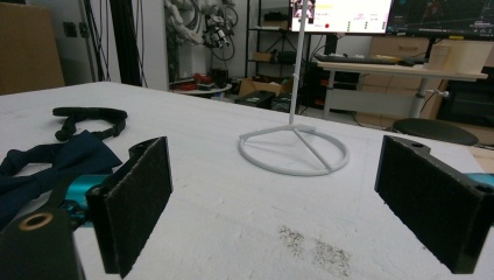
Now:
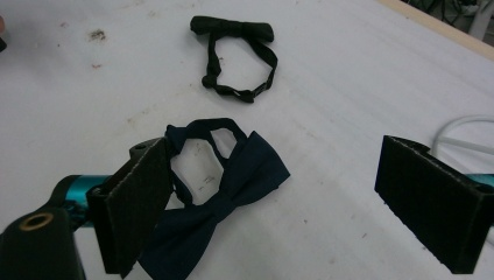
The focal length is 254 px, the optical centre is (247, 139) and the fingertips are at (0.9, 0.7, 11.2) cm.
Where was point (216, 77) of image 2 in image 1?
[71, 133]
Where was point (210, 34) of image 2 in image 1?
[69, 116]
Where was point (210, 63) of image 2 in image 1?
[65, 126]
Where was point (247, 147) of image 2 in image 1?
[78, 139]
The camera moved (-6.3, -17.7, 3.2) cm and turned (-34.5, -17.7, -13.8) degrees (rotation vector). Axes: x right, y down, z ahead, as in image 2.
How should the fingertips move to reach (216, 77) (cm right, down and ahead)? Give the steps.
Same point in image 1: (71, 133)
Lens distortion: small
Corrected for the turn = (71, 133) rotated by (34.5, 17.7, 13.8) degrees = (167, -69)
Parallax in y = -69 − 77 = -146 px
Pixels from centre = -69 − 139 = -208 px
Depth = (focal length × move down − pixels from centre × move ahead) ÷ parallax = (254 × (-17.7) − (-208) × 3.2) ÷ (-146) = (-4495.8 − (-665.6)) ÷ (-146) = -3830.2 ÷ (-146) = 26.2 cm
Right of the camera = (x − centre x) × depth ÷ focal length = (216 − 247) × 26.2 ÷ 254 = -3.2 cm
Down from the camera = (y − centre y) × depth ÷ focal length = (77 − 139) × 26.2 ÷ 254 = -6.4 cm
From the fingertips = (right, down, depth) − fingertips = (-3.2, -6.4, 26.2) − (0.9, 0.7, 11.2) = (-4.1, -7.1, 15.0) cm
Is that point where the fingertips would close? no
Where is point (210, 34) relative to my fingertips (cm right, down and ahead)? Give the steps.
Same point in image 1: (69, 116)
Lens distortion: small
Corrected for the turn = (69, 116) rotated by (34.5, 17.7, 13.8) degrees = (165, -94)
Parallax in y = -94 − 34 = -128 px
Pixels from centre = -94 − 139 = -233 px
Depth = (focal length × move down − pixels from centre × move ahead) ÷ parallax = (254 × (-17.7) − (-233) × 3.2) ÷ (-128) = (-4495.8 − (-745.6)) ÷ (-128) = -3750.2 ÷ (-128) = 29.3 cm
Right of the camera = (x − centre x) × depth ÷ focal length = (210 − 247) × 29.3 ÷ 254 = -4.3 cm
Down from the camera = (y − centre y) × depth ÷ focal length = (34 − 139) × 29.3 ÷ 254 = -12.1 cm
From the fingertips = (right, down, depth) − fingertips = (-4.3, -12.1, 29.3) − (0.9, 0.7, 11.2) = (-5.2, -12.8, 18.1) cm
Is that point where the fingertips would close? no
